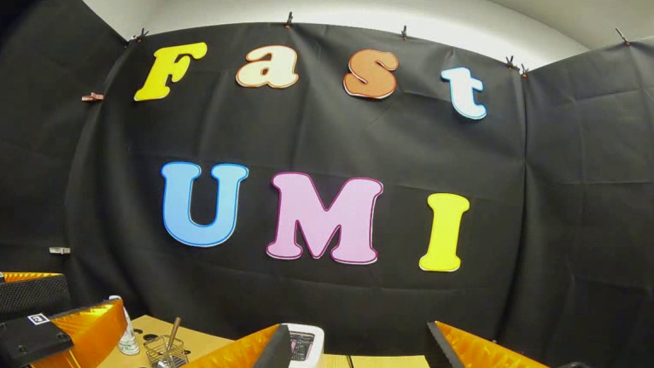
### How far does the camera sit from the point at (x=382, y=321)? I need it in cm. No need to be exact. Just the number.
84

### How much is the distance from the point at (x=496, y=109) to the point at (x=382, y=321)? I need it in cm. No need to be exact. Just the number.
108

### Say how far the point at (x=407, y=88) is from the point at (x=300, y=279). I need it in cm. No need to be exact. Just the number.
91

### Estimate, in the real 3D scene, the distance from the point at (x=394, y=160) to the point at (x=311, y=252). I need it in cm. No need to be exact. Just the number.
46

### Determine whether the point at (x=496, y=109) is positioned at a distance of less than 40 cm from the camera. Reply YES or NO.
NO.

